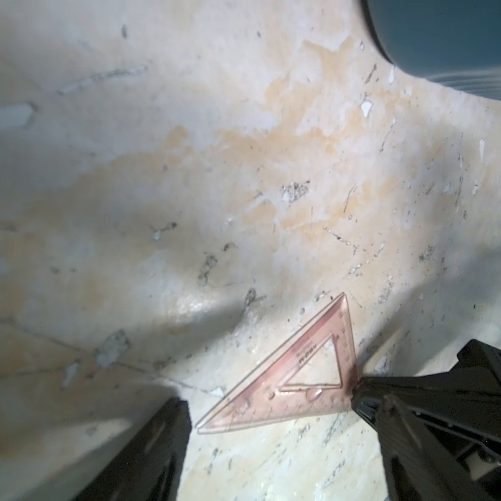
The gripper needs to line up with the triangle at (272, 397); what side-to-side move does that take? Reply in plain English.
From here, 7 mm to the left.
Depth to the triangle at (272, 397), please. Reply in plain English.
The depth is 124 mm.
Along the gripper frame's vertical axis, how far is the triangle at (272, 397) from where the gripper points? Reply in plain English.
Move 23 mm down.
